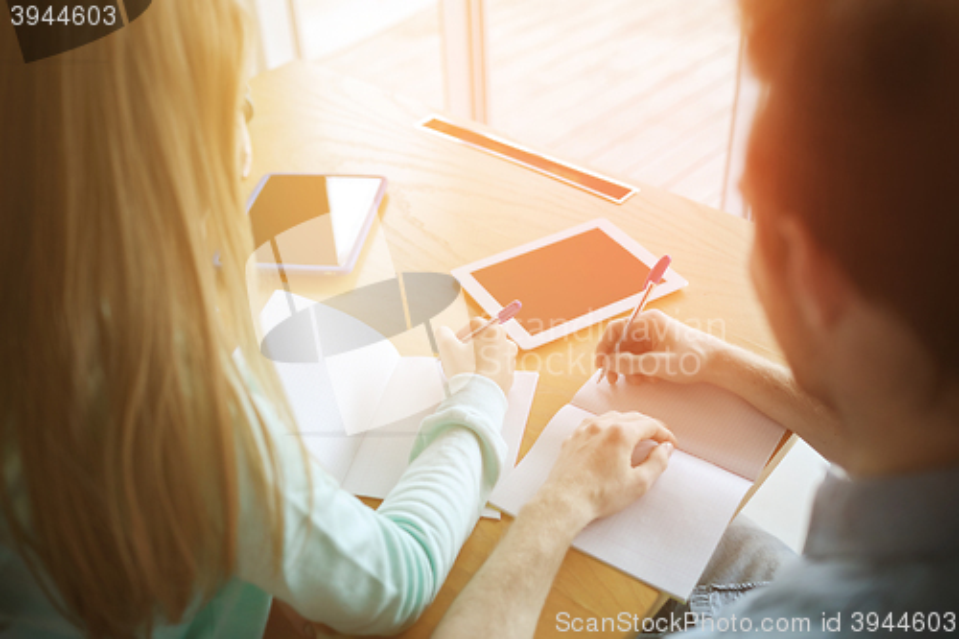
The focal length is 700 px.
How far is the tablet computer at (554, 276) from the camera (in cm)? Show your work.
Endpoints: (486, 312), (651, 252)
Real size ≈ 26.9 cm
Apparent size = sqrt((651 - 486)^2 + (312 - 252)^2) = 176 px
Depth = focal length * real size / apparent size = 700 * 26.9 / 176 = 107.0 cm
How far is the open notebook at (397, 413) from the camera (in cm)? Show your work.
Endpoints: (262, 317), (531, 405)
Real size ≈ 35.4 cm
Apparent size = sqrt((531 - 262)^2 + (405 - 317)^2) = 283 px
Depth = focal length * real size / apparent size = 700 * 35.4 / 283 = 87.6 cm
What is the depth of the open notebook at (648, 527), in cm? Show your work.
Endpoints: (553, 416), (732, 519)
Real size ≈ 23.1 cm
Apparent size = sqrt((732 - 553)^2 + (519 - 416)^2) = 207 px
Depth = focal length * real size / apparent size = 700 * 23.1 / 207 = 78.1 cm
